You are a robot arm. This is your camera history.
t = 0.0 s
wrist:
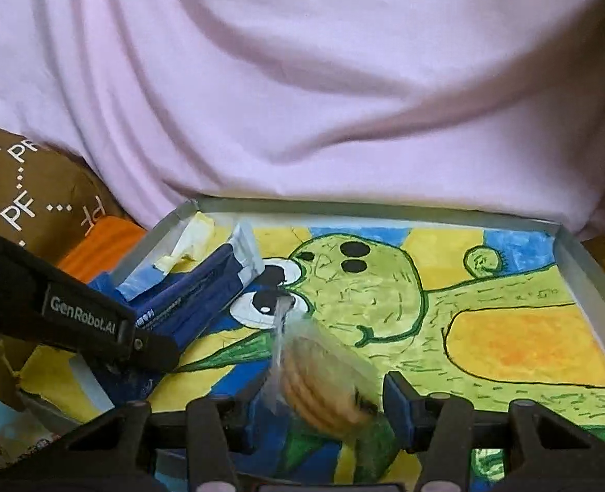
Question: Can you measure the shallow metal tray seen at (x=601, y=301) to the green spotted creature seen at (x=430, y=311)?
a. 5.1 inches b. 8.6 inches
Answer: a. 5.1 inches

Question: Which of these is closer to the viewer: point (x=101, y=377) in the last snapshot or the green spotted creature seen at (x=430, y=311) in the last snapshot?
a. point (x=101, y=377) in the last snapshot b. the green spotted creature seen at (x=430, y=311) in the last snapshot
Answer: a. point (x=101, y=377) in the last snapshot

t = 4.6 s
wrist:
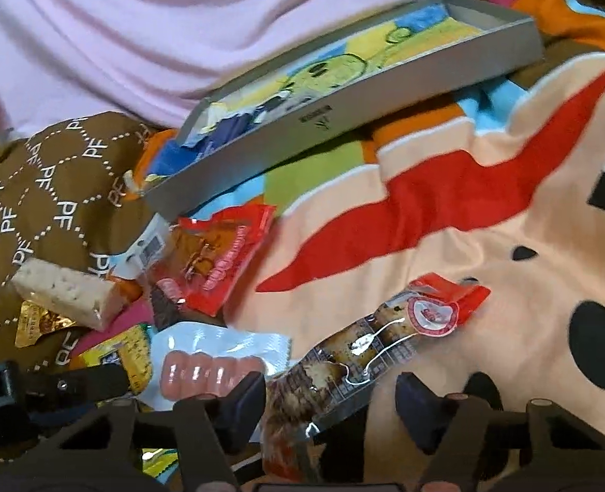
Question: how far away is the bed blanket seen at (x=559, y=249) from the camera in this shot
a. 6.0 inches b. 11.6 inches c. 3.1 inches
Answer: a. 6.0 inches

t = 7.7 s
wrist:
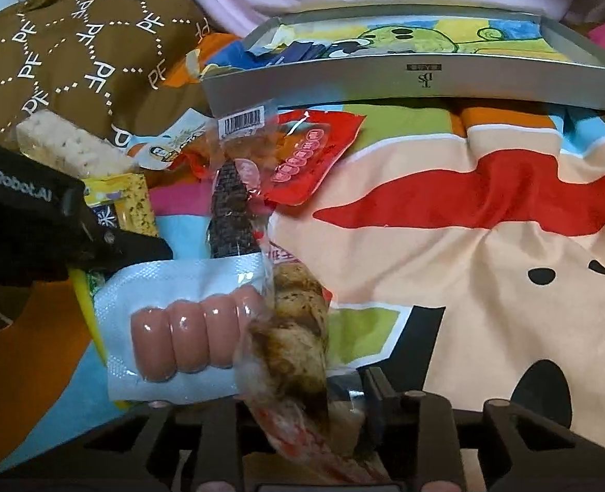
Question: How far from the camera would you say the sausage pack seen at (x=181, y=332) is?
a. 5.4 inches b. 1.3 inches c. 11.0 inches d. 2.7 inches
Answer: a. 5.4 inches

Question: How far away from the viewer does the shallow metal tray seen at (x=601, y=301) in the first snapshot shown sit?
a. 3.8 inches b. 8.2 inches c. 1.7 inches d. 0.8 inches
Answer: b. 8.2 inches

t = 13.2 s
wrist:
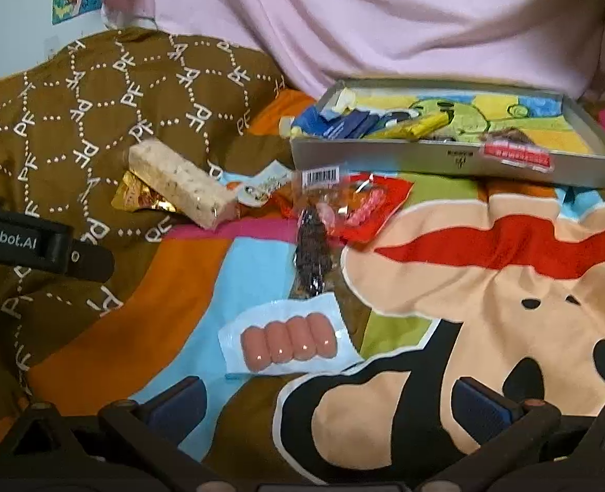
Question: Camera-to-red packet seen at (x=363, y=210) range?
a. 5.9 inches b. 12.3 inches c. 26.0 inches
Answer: b. 12.3 inches

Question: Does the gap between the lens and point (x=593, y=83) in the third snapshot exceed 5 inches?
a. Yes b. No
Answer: a. Yes

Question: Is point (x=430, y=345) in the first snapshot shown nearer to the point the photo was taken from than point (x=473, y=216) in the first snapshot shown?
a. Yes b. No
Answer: a. Yes

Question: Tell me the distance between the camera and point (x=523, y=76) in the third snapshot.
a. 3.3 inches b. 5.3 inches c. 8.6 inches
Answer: c. 8.6 inches

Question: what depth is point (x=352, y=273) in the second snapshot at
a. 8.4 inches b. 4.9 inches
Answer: a. 8.4 inches

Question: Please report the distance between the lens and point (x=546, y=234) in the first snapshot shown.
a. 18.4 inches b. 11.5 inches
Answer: b. 11.5 inches

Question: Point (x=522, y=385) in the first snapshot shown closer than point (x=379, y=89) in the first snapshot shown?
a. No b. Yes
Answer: b. Yes

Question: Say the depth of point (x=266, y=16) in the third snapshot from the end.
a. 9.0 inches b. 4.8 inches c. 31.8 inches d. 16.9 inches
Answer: d. 16.9 inches

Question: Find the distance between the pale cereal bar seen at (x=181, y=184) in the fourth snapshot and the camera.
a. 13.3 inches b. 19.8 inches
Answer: a. 13.3 inches

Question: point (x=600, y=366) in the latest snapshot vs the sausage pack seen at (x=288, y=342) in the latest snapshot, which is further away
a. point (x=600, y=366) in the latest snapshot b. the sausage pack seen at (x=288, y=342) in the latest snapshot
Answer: b. the sausage pack seen at (x=288, y=342) in the latest snapshot

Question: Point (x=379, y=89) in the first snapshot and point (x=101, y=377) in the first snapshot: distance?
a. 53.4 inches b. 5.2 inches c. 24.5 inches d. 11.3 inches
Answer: d. 11.3 inches

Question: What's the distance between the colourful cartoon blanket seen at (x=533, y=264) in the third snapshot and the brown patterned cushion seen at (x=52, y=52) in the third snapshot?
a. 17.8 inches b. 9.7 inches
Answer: a. 17.8 inches

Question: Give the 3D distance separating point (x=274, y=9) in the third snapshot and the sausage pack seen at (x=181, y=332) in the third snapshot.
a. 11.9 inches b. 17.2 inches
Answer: b. 17.2 inches

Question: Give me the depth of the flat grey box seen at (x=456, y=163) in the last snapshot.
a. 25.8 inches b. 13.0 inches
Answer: b. 13.0 inches

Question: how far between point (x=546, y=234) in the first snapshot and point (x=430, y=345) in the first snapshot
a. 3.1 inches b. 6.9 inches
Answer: b. 6.9 inches

